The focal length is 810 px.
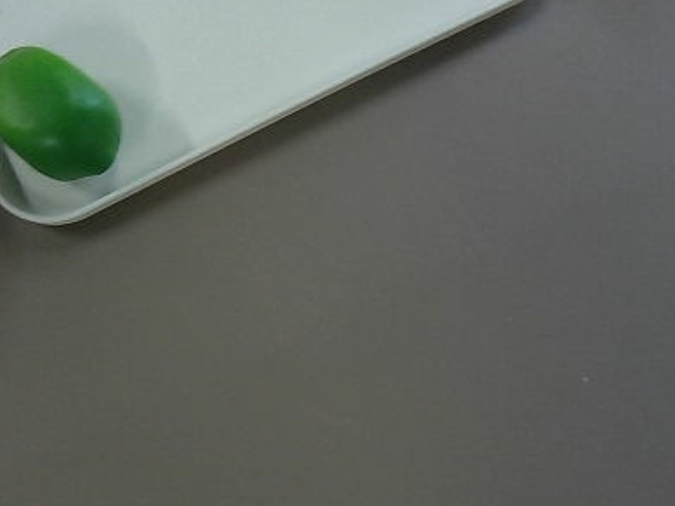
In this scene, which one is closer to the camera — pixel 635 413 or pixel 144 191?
pixel 635 413

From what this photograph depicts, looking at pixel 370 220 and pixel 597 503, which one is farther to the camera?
pixel 370 220

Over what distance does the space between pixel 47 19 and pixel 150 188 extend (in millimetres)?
108

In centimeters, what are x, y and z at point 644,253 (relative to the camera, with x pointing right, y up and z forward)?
(14.0, -0.1, 37.5)

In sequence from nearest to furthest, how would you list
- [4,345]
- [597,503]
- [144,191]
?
1. [597,503]
2. [4,345]
3. [144,191]

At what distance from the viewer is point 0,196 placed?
0.376m

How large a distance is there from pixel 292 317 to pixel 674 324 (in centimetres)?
17.0

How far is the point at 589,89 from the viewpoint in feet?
1.321

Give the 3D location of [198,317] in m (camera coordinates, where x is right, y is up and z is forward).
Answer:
(-0.063, -0.030, 0.365)

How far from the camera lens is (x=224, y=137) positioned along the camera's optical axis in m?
0.386

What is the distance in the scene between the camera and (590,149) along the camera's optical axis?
392mm

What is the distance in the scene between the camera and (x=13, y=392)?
0.353 m

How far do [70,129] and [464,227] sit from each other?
18.4 centimetres

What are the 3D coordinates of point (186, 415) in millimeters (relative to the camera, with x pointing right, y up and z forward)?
(-67, -72, 350)

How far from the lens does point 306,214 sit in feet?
1.252

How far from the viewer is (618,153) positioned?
391 millimetres

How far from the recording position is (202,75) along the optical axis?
1.321 feet

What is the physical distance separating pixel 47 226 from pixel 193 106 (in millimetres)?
90

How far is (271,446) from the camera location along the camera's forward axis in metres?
0.346

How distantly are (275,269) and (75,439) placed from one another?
0.117 m

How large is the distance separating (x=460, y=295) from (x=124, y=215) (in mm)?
162

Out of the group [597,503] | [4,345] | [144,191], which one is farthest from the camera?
[144,191]

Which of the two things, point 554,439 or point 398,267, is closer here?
point 554,439
